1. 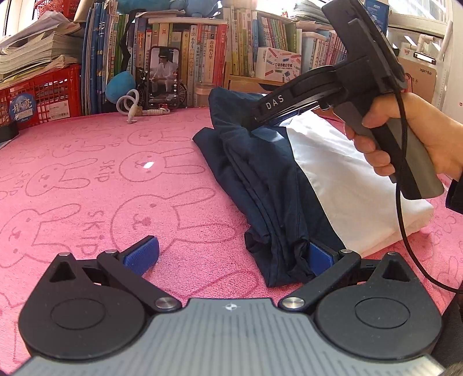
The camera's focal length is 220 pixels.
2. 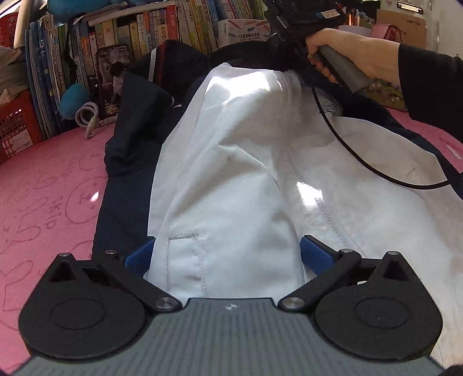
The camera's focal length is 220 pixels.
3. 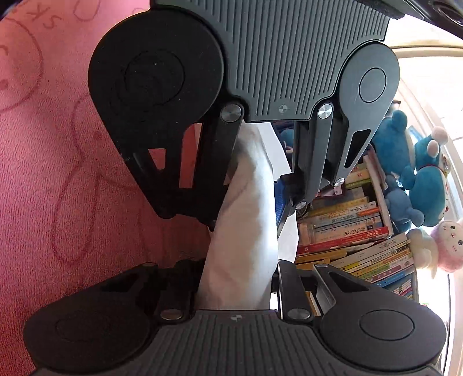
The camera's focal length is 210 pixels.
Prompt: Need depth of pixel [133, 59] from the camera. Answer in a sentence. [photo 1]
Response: Measured from the camera, pixel [133, 59] is 421mm away.

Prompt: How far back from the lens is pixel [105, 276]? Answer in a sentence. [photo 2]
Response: Relative to the camera, pixel [105, 276] sits at a depth of 77mm.

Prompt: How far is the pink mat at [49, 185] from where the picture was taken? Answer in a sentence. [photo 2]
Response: The camera is separated from the pink mat at [49, 185] by 228mm.

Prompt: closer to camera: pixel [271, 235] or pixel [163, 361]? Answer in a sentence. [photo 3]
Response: Measured from the camera, the closer of pixel [271, 235] and pixel [163, 361] is pixel [163, 361].

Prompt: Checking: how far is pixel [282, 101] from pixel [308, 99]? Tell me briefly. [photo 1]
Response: Straight-line distance, pixel [282, 101] to pixel [308, 99]: 23mm.

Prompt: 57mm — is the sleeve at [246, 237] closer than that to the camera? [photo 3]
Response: No.

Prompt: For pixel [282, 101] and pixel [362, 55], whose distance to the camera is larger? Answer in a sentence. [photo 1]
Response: Comparing pixel [362, 55] and pixel [282, 101], the more distant object is pixel [282, 101].

